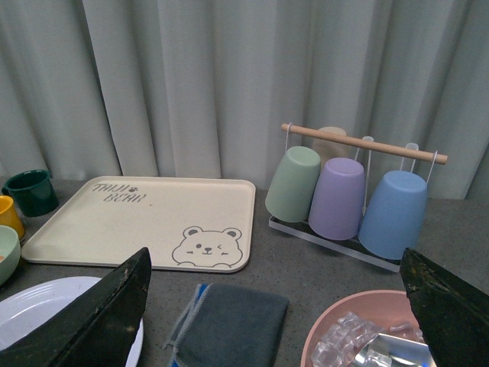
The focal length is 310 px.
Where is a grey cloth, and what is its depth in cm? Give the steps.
Pixel: (230, 324)
Endpoints: (175, 325), (281, 325)
Apparent size = 281 - 175 = 106 px
Physical size: about 13.5 cm
Depth = focal length * physical size / apparent size = 310 * 13.5 / 106 = 39.5 cm
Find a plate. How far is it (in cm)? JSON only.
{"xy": [24, 311], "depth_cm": 40.0}
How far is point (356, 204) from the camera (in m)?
0.428
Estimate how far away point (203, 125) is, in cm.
61.5
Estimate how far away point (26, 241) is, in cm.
54.4
